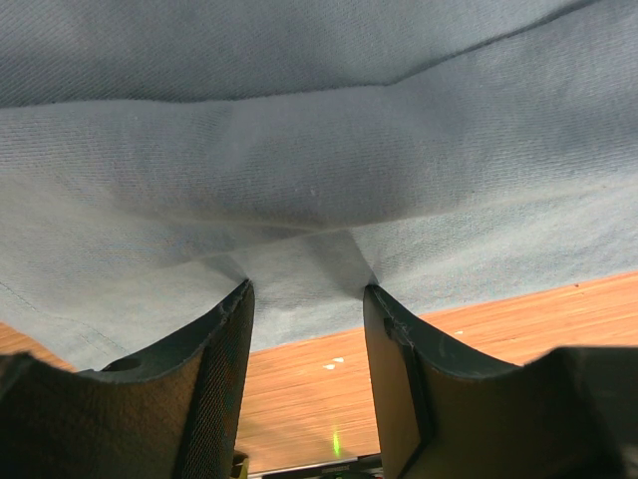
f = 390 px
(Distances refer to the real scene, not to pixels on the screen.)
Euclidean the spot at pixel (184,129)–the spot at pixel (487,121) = 0.066 m
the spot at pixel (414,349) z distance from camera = 0.085 m
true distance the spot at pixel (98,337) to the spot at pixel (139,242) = 0.068 m
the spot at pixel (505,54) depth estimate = 0.083 m
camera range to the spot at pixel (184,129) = 0.084 m
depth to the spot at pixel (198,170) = 0.083 m
